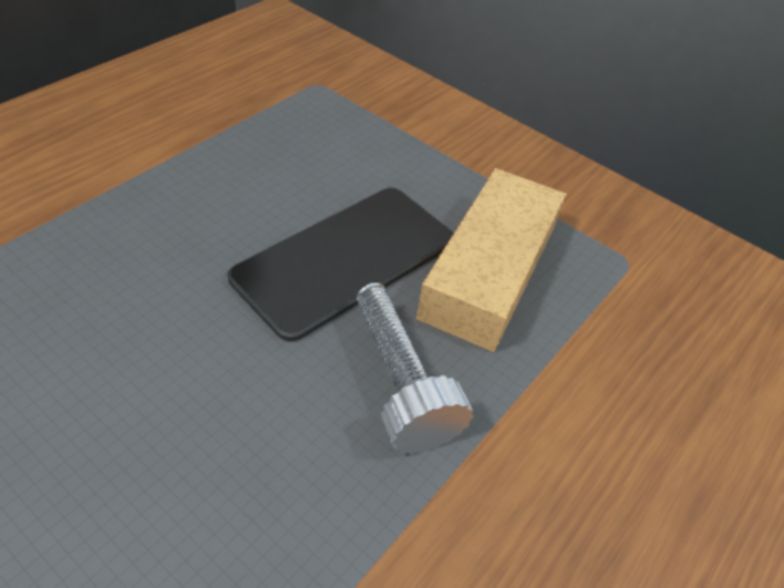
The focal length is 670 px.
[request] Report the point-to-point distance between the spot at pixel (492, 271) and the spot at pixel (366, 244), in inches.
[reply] 3.8 inches
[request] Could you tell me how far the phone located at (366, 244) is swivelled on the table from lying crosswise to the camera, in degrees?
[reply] 42°
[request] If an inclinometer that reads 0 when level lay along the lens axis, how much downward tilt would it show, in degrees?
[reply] 48°
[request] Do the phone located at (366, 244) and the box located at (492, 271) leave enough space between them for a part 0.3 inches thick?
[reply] No
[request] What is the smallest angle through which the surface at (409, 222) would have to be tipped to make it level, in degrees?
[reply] 0°
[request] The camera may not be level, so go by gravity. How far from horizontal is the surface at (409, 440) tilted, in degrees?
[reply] 90°
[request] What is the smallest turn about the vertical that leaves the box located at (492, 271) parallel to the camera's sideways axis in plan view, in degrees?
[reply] 64°
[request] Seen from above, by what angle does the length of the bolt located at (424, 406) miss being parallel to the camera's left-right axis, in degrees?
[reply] 69°
